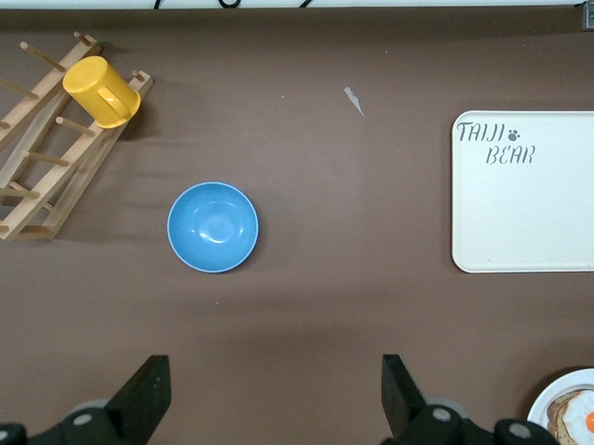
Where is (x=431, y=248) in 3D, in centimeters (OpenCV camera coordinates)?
(21.5, 3.7, 58.7)

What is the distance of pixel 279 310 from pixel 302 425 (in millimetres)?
193

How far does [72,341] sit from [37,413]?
0.423 ft

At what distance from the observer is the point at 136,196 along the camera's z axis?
576mm

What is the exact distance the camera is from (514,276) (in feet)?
1.938

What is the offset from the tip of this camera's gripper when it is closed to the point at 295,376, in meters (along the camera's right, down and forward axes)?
(0.003, 0.183, 0.420)

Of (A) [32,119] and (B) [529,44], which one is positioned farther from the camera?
(B) [529,44]

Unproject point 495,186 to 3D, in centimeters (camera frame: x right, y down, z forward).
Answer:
(32.1, -6.6, 58.8)

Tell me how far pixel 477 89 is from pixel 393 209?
0.791ft

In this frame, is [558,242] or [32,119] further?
[558,242]

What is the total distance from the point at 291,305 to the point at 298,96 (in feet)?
1.108

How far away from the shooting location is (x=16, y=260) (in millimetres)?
573

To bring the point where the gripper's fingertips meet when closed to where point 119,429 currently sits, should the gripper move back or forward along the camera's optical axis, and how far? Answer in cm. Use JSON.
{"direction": "back", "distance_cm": 5.4}

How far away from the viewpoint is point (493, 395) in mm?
592

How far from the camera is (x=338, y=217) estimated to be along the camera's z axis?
1.914 ft

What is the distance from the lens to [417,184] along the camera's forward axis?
1.922 ft

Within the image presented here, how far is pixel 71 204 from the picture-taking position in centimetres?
56.2

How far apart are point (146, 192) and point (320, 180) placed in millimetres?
281

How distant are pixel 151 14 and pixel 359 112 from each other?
14.57 inches

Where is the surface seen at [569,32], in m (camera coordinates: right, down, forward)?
(0.443, -0.319, 0.588)

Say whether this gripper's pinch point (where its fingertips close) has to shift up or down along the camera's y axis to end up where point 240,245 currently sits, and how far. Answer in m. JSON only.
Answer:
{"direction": "up", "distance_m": 0.033}

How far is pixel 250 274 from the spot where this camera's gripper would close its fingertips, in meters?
0.423

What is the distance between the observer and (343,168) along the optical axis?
1.912ft

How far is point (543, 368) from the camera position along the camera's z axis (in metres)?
0.593
